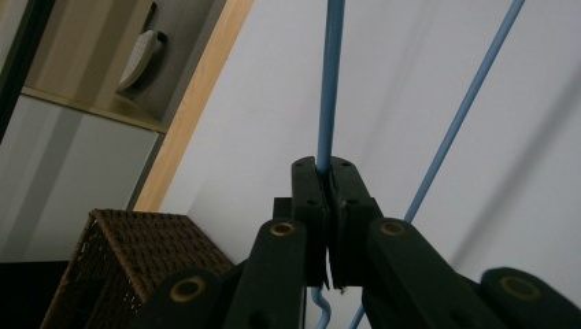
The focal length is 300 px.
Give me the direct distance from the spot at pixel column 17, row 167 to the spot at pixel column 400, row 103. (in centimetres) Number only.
132.1
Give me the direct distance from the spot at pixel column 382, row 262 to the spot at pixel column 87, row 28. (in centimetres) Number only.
137.3
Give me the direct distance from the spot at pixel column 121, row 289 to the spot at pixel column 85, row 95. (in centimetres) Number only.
106.8
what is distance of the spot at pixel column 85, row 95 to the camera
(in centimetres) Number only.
116.3
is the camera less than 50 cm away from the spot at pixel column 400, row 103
Yep
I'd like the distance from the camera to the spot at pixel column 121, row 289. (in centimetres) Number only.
38.5
